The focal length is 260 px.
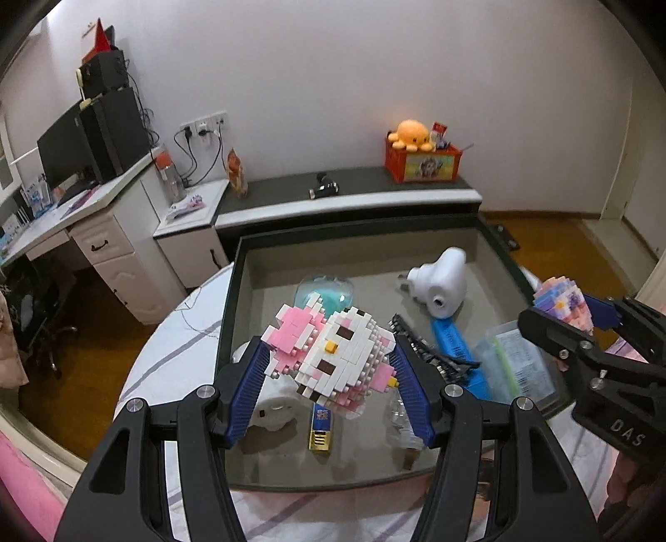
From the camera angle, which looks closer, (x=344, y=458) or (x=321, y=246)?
(x=344, y=458)

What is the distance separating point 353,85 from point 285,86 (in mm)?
303

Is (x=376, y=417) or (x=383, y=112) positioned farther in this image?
(x=383, y=112)

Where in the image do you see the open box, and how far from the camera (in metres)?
(233, 316), 0.212 metres

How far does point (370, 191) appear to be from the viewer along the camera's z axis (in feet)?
3.400

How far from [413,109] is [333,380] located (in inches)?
52.49

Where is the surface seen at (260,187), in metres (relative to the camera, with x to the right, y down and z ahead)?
(-0.316, -0.410, 1.144)

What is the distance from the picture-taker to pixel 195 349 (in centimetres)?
23.6

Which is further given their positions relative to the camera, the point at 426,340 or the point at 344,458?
the point at 426,340

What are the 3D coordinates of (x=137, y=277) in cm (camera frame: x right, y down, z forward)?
(-80.3, 1.1, 87.6)

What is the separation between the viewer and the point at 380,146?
116.5 centimetres

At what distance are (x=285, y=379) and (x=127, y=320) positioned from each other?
1519 mm

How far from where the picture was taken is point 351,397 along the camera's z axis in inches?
3.42

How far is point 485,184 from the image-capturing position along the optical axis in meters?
1.353

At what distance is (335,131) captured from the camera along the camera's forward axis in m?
1.089

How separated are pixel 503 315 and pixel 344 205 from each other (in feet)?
2.672

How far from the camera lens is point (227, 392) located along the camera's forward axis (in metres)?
0.073

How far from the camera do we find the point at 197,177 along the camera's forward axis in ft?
3.720
